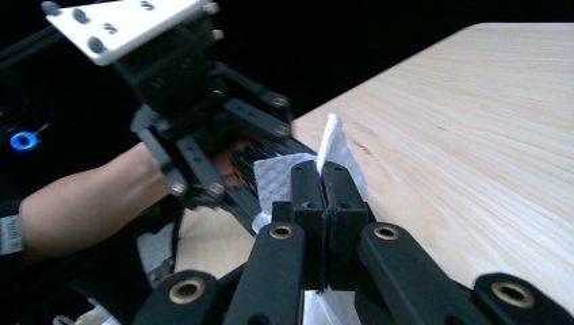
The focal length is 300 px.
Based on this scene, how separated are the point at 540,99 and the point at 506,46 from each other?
16.3cm

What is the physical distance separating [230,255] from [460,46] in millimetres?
481

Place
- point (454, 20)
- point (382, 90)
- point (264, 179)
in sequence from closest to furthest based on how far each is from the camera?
1. point (264, 179)
2. point (382, 90)
3. point (454, 20)

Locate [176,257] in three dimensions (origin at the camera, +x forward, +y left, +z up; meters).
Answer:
(0.349, 0.131, -0.114)

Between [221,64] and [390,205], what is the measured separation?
7.58 inches

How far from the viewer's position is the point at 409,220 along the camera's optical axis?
25.2cm

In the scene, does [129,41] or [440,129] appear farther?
[440,129]

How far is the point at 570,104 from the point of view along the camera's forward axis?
0.914 feet

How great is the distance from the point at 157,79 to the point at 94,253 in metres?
0.320

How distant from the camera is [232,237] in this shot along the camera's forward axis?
0.335 metres

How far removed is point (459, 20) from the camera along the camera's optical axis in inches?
25.49

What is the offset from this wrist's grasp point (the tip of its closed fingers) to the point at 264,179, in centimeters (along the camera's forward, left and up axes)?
(0.8, 1.8, 0.0)

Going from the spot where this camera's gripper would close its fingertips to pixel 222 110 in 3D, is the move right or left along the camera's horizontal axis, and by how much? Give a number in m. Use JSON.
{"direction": "left", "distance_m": 0.049}

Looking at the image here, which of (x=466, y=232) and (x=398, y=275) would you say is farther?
(x=466, y=232)

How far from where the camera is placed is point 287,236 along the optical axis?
0.068 metres

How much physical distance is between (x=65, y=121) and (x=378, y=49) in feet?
2.216

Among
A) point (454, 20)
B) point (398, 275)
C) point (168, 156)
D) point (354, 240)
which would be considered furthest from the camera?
point (454, 20)

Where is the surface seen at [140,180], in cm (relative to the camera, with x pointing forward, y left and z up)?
(29.1, 14.5, -1.8)

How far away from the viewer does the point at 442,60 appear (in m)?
0.469

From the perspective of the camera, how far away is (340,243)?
0.075 meters

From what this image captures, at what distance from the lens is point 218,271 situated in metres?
0.301

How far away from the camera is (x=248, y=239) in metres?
0.322

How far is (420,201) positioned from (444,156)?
0.064 meters

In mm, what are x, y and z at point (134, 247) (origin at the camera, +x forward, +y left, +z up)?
(435, 226, -126)

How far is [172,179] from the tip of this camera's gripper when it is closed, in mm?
86

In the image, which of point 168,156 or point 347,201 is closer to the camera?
point 347,201

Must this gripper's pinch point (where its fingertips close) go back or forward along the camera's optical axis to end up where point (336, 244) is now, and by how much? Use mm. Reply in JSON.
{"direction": "back", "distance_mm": 37}
